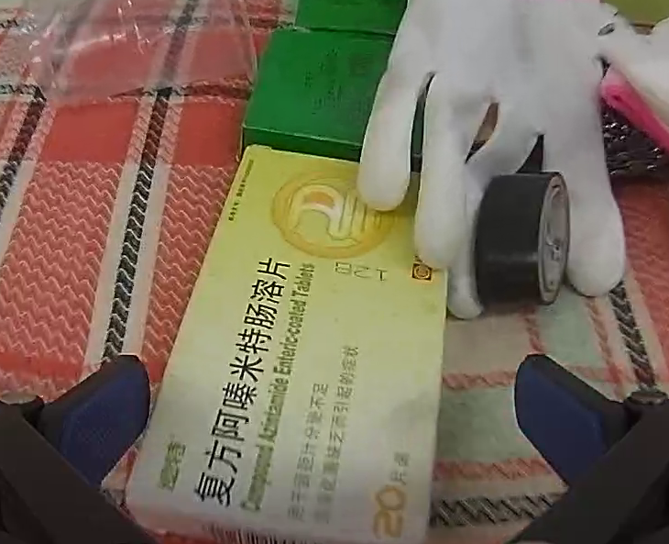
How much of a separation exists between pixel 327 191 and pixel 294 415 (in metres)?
0.07

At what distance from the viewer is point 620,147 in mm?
221

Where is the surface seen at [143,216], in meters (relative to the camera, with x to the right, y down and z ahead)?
(-0.061, -0.017, 0.213)

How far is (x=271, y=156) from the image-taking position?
0.679ft

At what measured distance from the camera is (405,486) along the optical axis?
5.69 inches

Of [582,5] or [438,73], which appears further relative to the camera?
[582,5]

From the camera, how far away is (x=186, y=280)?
0.20 m

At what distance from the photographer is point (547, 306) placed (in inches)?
7.92

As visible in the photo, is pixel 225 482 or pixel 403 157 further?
pixel 403 157

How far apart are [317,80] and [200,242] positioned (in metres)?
0.07

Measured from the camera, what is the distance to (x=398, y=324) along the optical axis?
6.75 inches

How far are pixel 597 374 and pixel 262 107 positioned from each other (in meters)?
0.14

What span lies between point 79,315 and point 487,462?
12.0 centimetres

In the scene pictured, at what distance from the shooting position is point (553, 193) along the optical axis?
0.19 meters

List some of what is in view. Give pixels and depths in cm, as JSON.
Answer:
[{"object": "medicine box", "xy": [313, 367], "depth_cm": 16.2}, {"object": "glove", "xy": [488, 73], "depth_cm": 19.9}, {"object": "tape roll", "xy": [524, 238], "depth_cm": 18.2}]

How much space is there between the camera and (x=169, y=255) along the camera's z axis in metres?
0.20

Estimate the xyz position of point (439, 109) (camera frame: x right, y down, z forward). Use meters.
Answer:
(0.030, -0.046, 0.187)

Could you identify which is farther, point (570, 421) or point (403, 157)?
point (403, 157)
